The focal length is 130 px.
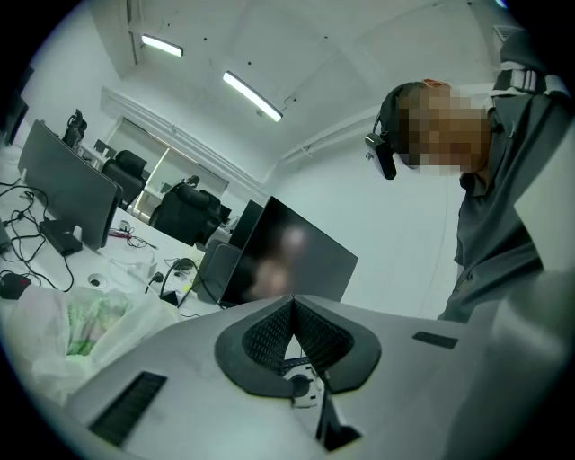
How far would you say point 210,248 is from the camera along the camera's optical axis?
45.0 cm

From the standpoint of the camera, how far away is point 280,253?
0.434 meters

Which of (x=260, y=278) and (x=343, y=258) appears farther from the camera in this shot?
(x=343, y=258)

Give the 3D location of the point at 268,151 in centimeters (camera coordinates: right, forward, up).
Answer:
(-51.9, 298.3, 188.2)

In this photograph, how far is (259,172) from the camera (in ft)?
9.938

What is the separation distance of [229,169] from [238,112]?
49.54 inches

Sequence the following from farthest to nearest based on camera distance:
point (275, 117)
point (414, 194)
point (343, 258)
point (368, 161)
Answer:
point (275, 117) → point (368, 161) → point (414, 194) → point (343, 258)

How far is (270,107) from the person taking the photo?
1.674m

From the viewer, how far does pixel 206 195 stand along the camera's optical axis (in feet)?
4.248

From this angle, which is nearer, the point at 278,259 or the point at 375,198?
the point at 278,259

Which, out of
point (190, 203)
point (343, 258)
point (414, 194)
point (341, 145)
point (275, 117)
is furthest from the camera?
point (341, 145)

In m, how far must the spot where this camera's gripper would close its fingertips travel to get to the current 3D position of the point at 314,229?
0.404

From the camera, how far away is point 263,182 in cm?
304.7

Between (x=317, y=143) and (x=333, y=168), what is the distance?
2.136 feet

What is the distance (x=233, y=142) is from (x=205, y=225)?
2213 millimetres

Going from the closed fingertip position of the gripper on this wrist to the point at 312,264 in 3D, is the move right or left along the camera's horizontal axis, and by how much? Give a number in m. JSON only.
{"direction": "right", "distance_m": 0.080}

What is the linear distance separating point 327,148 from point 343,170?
3.138 ft

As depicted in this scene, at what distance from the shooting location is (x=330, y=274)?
588mm

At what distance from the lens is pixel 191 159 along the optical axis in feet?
7.969

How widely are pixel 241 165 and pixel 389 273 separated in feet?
10.426

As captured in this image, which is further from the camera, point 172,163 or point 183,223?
point 172,163

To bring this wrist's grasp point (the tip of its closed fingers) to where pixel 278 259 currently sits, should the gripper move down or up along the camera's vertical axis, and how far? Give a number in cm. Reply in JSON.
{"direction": "down", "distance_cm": 4.4}

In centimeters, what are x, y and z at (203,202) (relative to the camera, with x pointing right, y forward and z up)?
(-89.0, 125.1, 27.7)

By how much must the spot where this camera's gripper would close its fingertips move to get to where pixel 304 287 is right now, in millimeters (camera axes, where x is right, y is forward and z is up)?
(49, 400, -175)

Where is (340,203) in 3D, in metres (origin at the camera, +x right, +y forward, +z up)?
(0.619, 1.568, 0.314)

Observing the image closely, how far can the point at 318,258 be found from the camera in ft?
1.748

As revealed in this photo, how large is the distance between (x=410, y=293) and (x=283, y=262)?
3.064 ft
